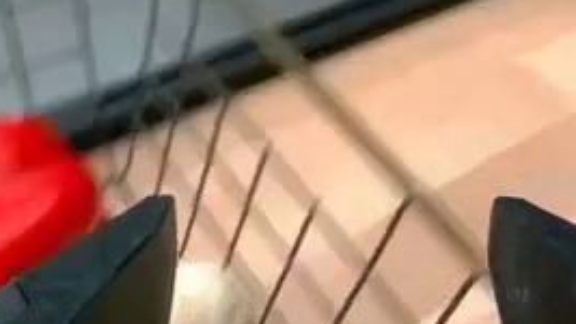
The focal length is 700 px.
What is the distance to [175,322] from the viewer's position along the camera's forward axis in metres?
0.240

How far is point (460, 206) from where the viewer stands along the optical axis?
0.342 meters

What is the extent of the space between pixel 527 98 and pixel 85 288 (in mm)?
361

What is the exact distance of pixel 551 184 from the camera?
14.04 inches

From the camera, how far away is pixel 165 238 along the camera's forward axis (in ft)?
0.319

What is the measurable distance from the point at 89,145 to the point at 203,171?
5.6 cm

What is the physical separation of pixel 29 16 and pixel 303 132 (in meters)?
1.256

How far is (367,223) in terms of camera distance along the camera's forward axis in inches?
13.00

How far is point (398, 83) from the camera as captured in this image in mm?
391

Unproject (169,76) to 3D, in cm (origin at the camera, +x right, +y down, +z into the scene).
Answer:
(-6.2, -4.5, 36.0)

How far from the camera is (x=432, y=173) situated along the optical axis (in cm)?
35.2

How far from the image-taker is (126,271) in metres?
0.081

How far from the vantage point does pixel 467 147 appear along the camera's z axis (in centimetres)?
36.6

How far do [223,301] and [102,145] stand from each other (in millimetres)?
121

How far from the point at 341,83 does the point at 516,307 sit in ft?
0.966

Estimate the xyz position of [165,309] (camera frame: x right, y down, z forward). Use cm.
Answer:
(-1.8, 2.1, 10.0)

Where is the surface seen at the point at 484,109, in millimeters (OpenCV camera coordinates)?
(107, -30, 385)

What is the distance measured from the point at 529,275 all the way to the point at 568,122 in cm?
32.0
